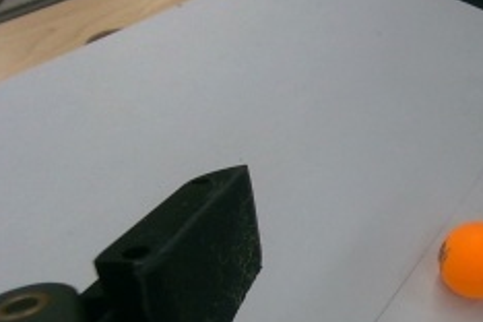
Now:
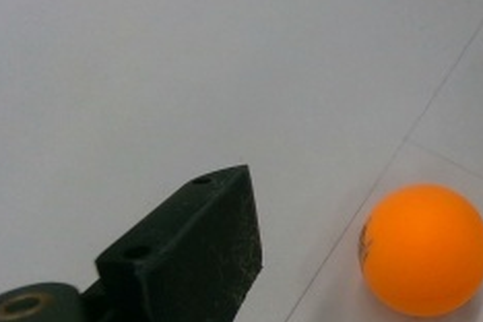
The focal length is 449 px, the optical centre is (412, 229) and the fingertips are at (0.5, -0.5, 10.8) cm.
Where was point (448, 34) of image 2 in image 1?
out of view
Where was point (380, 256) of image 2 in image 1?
[455, 257]
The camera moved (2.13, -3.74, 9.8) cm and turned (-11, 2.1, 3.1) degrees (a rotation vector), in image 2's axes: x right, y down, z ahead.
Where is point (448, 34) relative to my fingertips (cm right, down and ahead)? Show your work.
In image 1: out of view, so can't triangulate
Estimated depth: about 21.7 cm
Right of the camera = (x - centre x) * depth / focal length = (448 - 412) * 21.7 / 449 = 1.7 cm
Down from the camera = (y - centre y) * depth / focal length = (34 - 229) * 21.7 / 449 = -9.4 cm
Offset = (right, down, depth) - fingertips = (1.7, -9.4, 21.7) - (0.5, -0.5, 10.8) = (1.2, -8.9, 10.9) cm
Between the fingers? no
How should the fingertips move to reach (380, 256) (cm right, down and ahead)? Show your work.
In image 1: (455, 257)
Lens distortion: small
Without the rotation = (455, 257) rotated by (11, -2.1, -3.1) degrees = (438, 169)
Disparity in y = 169 - 256 = -87 px
Pixels from centre = 169 - 229 = -60 px
Depth = (focal length * move down - pixels from centre * move ahead) / disparity = (449 * (-3.74) - (-60) * 9.8) / (-87) = (-1679.26 - (-588)) / (-87) = -1091.26 / (-87) = 12.5 cm
Right of the camera = (x - centre x) * depth / focal length = (380 - 412) * 12.5 / 449 = -0.9 cm
Down from the camera = (y - centre y) * depth / focal length = (256 - 229) * 12.5 / 449 = 0.8 cm
Offset = (right, down, depth) - fingertips = (-0.9, 0.8, 12.5) - (0.5, -0.5, 10.8) = (-1.4, 1.3, 1.7) cm
Between the fingers? maybe
